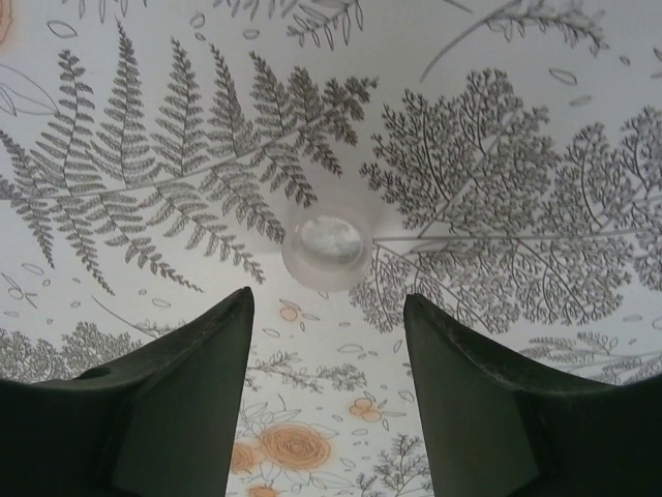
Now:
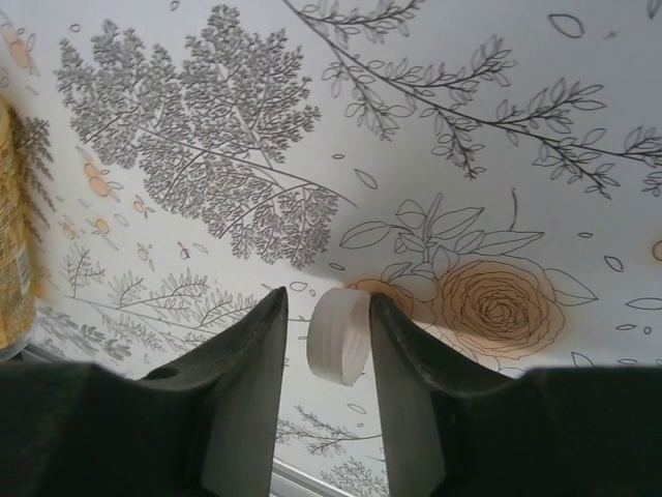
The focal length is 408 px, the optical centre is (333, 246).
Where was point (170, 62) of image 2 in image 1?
[52, 347]
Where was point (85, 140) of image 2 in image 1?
out of view
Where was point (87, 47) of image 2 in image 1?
out of view
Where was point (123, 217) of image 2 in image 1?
hidden
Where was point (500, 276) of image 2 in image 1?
[289, 431]
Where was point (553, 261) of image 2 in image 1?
[311, 420]
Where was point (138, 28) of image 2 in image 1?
[23, 331]
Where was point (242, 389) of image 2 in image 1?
on the gripper
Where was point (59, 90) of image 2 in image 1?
out of view
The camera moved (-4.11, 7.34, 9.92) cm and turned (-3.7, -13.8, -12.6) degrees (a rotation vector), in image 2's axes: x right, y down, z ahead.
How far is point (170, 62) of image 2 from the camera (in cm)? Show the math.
In image 1: (52, 347)
Lens distortion: small
Corrected for the turn = (52, 347) rotated by (3.7, 13.8, 12.6) degrees = (170, 264)
Parallax in y = 264 − 62 = 202 px
Pixels from centre = 264 − 246 = 18 px
Depth = (focal length × move down − pixels from centre × move ahead) / parallax = (408 × 7.34 − 18 × 9.92) / 202 = (2994.72 − 178.56) / 202 = 2816.16 / 202 = 13.9 cm
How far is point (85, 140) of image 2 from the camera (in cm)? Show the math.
In image 1: out of view, so can't triangulate
Depth ≈ 17.8 cm
